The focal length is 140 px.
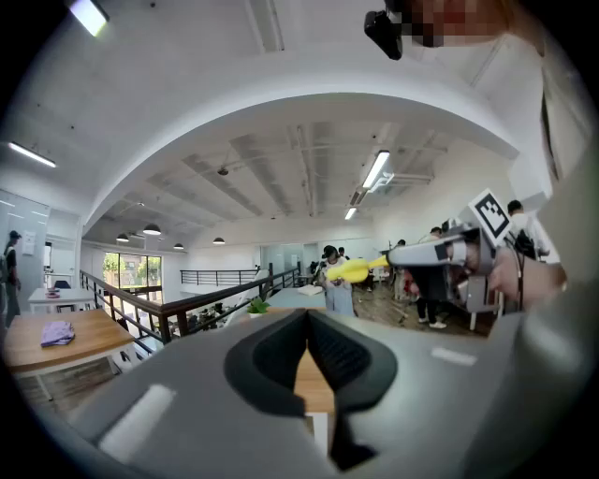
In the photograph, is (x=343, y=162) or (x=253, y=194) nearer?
(x=343, y=162)

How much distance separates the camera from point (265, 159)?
3.078 m

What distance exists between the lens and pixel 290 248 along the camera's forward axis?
6715mm

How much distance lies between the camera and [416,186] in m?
3.092

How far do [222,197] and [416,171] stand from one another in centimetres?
621.1

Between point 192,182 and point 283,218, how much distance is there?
4135mm

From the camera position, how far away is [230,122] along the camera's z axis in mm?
705

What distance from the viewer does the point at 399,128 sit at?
1.718 meters

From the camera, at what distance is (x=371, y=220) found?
6.335m

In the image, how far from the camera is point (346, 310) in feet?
6.597

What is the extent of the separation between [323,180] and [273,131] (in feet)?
6.727

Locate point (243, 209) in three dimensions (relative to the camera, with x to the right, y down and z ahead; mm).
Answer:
(-2669, -1341, 5936)

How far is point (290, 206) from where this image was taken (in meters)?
5.967

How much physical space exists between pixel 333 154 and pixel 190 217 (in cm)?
644.8

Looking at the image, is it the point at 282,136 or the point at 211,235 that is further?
the point at 211,235

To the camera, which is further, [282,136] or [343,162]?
[343,162]

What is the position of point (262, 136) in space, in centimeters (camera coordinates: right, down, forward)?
(-81.3, -203.5, 236.4)

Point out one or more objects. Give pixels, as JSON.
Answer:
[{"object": "table", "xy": [310, 382]}]
